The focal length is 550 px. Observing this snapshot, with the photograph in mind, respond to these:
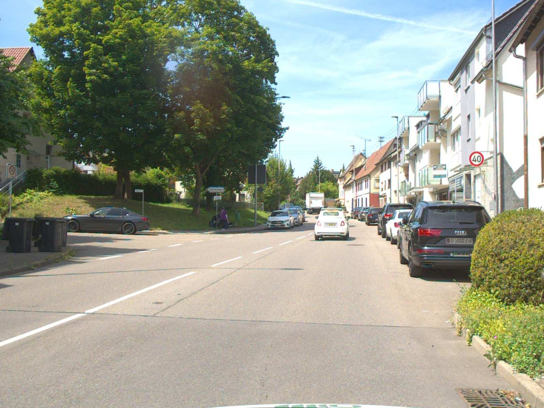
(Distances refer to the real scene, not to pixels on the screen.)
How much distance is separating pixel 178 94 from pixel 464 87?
18.1 metres

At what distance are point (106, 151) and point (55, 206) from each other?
27.9ft

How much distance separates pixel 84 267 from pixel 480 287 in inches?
422

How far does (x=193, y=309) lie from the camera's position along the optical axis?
27.5 ft

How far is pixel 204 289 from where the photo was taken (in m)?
10.5

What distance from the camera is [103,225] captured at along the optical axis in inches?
1253

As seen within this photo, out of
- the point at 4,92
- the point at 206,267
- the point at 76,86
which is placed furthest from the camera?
the point at 76,86

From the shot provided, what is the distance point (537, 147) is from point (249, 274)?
421 inches

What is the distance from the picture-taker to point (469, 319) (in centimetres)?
662

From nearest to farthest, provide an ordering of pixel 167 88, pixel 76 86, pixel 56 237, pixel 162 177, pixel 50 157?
1. pixel 56 237
2. pixel 76 86
3. pixel 167 88
4. pixel 50 157
5. pixel 162 177

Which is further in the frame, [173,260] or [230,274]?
[173,260]

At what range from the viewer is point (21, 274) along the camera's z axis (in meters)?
12.9

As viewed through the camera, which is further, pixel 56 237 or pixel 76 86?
pixel 76 86

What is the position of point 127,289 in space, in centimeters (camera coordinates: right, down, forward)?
(-270, 153, 1033)

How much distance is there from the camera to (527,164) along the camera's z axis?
1833cm

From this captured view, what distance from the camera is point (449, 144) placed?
109ft

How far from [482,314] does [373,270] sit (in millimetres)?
7167

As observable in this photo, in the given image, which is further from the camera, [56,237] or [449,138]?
[449,138]

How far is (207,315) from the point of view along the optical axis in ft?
26.1

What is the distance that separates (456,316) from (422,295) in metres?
2.65

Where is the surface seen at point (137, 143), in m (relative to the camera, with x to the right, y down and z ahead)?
(-8.98, -3.84, 37.05)

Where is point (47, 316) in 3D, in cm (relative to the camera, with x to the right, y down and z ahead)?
(-316, 150, 783)

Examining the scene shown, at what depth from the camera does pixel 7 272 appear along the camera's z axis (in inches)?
493
